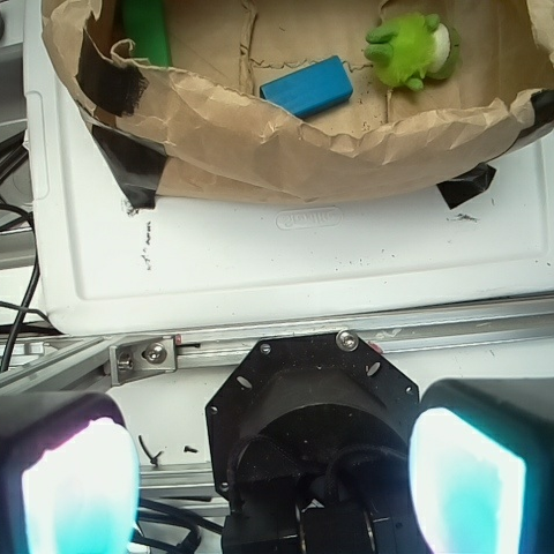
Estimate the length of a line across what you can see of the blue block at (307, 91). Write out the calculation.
Real size ≈ 3.5 cm
Endpoints: (298, 69), (316, 113)
Size in pixels = √((316 − 298)² + (113 − 69)²) = 48 px
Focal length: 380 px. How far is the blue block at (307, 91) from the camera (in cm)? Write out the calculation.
Depth = focal length × real size ÷ size in pixels = 380 × 3.5 ÷ 48 = 27.7 cm
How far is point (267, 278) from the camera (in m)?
0.284
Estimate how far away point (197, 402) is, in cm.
28.3
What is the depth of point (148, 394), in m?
0.285
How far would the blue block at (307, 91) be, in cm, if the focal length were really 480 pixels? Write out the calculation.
Depth = focal length × real size ÷ size in pixels = 480 × 3.5 ÷ 48 = 35.0 cm
